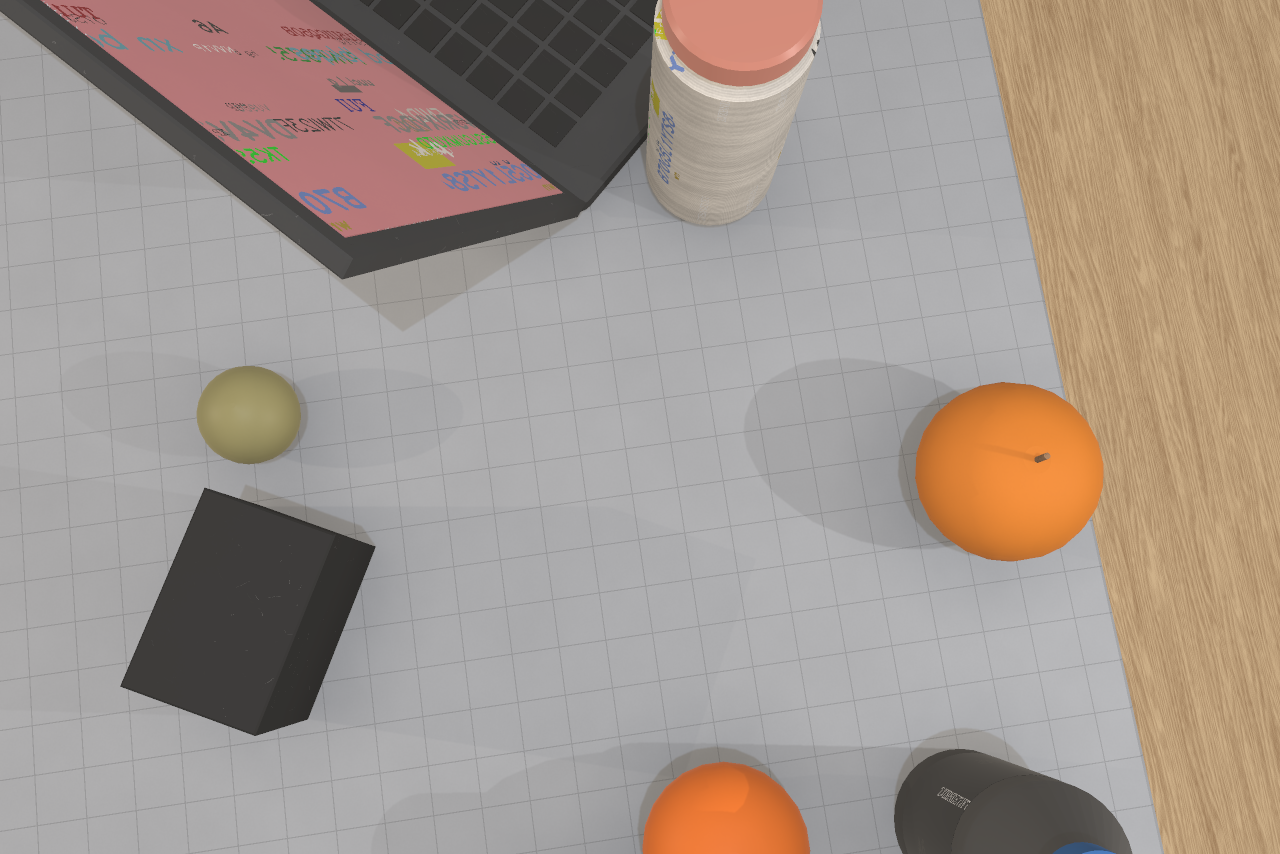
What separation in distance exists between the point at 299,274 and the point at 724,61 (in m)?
0.239

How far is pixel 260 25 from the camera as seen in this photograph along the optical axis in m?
0.451

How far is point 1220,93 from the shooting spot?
4.570 feet

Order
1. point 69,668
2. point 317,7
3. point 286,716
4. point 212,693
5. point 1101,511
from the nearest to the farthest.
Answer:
point 212,693 < point 286,716 < point 69,668 < point 317,7 < point 1101,511

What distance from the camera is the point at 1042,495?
1.426ft

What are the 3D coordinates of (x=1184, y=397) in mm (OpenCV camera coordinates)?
(651, -35, 1324)

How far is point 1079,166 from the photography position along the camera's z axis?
4.503 feet

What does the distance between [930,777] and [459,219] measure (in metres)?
0.292

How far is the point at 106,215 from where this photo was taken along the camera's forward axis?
1.700 ft

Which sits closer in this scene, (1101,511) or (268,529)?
(268,529)

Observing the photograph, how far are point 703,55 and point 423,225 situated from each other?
0.368 ft

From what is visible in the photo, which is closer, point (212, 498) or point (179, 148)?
point (179, 148)

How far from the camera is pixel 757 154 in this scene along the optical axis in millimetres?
445

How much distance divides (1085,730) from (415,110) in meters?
0.398

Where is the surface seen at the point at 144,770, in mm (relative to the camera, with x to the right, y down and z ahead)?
(-213, 148, 476)

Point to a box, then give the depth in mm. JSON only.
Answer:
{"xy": [248, 616], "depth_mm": 417}

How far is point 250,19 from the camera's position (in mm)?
450

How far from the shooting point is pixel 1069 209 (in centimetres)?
136.2
